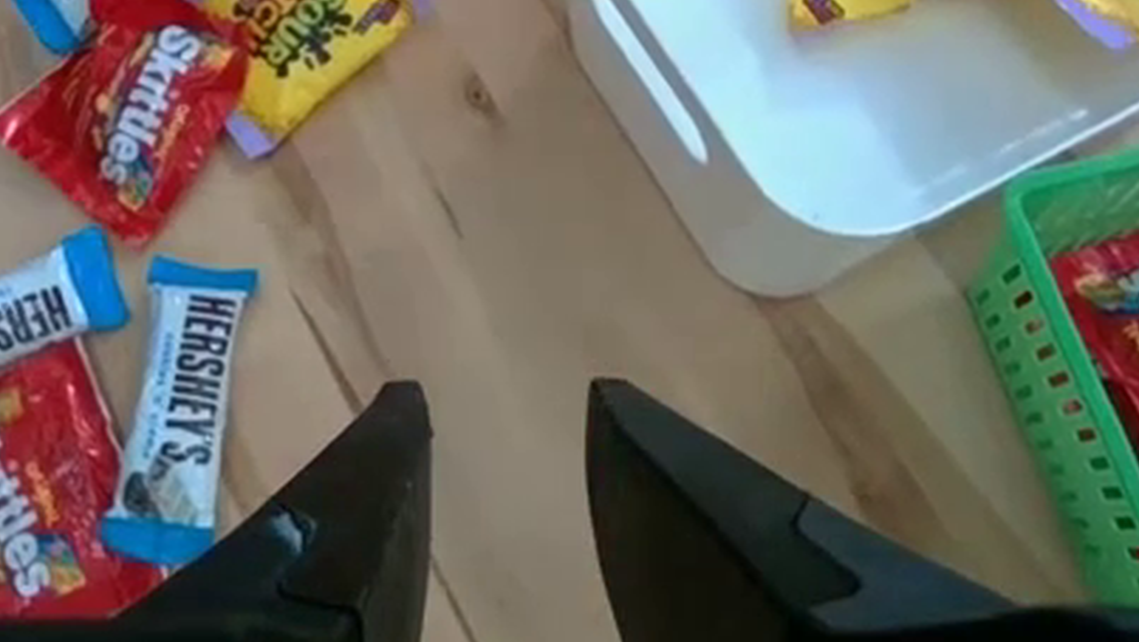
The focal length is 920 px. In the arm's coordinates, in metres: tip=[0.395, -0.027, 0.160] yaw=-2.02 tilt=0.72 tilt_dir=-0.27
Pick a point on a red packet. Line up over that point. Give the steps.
Red packet: at (117, 123)
Where the gripper would land: (566, 533)
Gap right in the image: about -0.139 m
Gap up in the image: about 0.129 m
Image right, in the arm's axes = (cos(yaw), sin(yaw)) = (cos(-2.02), sin(-2.02)) = (-0.434, -0.901)
Image up, in the arm's axes = (-sin(yaw), cos(yaw)) = (0.901, -0.434)
Move = gap right * image right + gap up * image up = -0.139 * (-0.434, -0.901) + 0.129 * (0.901, -0.434) = (0.177, 0.069) m
New position = tip + move = (0.395, -0.027) + (0.177, 0.069) = (0.572, 0.042) m
Length of the move = sqrt(0.177^2 + 0.069^2) = 0.190 m
Lined up already (within 0.02 m)? 0.190 >= 0.02, so no
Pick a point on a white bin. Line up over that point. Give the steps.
White bin: at (826, 137)
Where the gripper would land: (566, 533)
Gap right in the image: about 0.086 m
Gap up in the image: about 0.117 m
Image right, in the arm's axes = (cos(yaw), sin(yaw)) = (cos(-2.02), sin(-2.02)) = (-0.434, -0.901)
Image up, in the arm's axes = (-sin(yaw), cos(yaw)) = (0.901, -0.434)
Move = gap right * image right + gap up * image up = 0.086 * (-0.434, -0.901) + 0.117 * (0.901, -0.434) = (0.068, -0.128) m
New position = tip + move = (0.395, -0.027) + (0.068, -0.128) = (0.463, -0.155) m
Length of the move = sqrt(0.068^2 + (-0.128)^2) = 0.145 m
Lined up already (within 0.02 m)? 0.145 >= 0.02, so no
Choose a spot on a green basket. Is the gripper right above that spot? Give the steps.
Green basket: at (1089, 199)
Where the gripper would land: (566, 533)
Gap right in the image: about 0.136 m
Gap up in the image: about 0.075 m
Image right, in the arm's axes = (cos(yaw), sin(yaw)) = (cos(-2.02), sin(-2.02)) = (-0.434, -0.901)
Image up, in the arm's axes = (-sin(yaw), cos(yaw)) = (0.901, -0.434)
Move = gap right * image right + gap up * image up = 0.136 * (-0.434, -0.901) + 0.075 * (0.901, -0.434) = (0.009, -0.155) m
New position = tip + move = (0.395, -0.027) + (0.009, -0.155) = (0.404, -0.182) m
Length of the move = sqrt(0.009^2 + (-0.155)^2) = 0.155 m
Lined up (within 0.02 m)? 0.155 >= 0.02, so no
